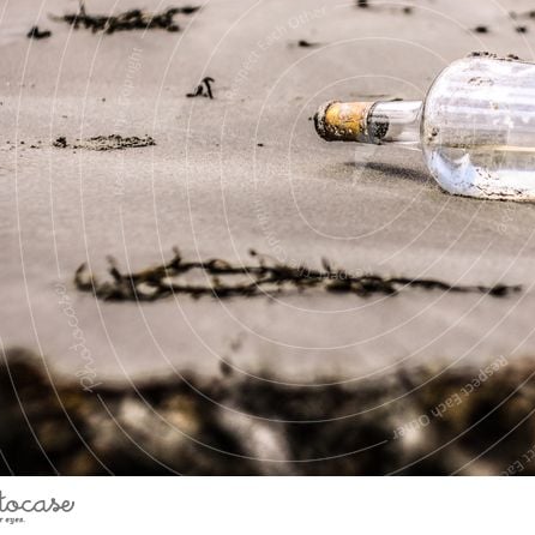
### How far away from the viewer does the cork stopper sit? Give it in metres. Answer in JSON.
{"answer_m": 1.238}

### So how much further back is the spot at (361, 30) than the debris on sand at (254, 282), then? Give it in metres. Answer in JSON.
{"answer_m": 0.354}

### What's the depth to the spot at (406, 24)? Give it in metres. Answer in JSON.
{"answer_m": 1.462}

### Between the debris on sand at (254, 282) and the cork stopper at (343, 121), how far is it? Give it in metres. Answer in JSON.
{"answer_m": 0.197}

### Tell me the distance between the camera and the clear glass bottle at (506, 130). Give it in metres. Answer in JSON.
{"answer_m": 1.125}

### how far apart the clear glass bottle at (506, 130) and the spot at (139, 400)
Give it in metres. Answer in JSON.
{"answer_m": 0.325}

### Using depth, how far is the spot at (406, 24) from the spot at (96, 366)? Give it in metres. Answer in JSON.
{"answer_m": 0.540}

### What depth would a depth sensor at the camera report for the spot at (96, 366)? Give it in metres. Answer in JSON.
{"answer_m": 1.052}

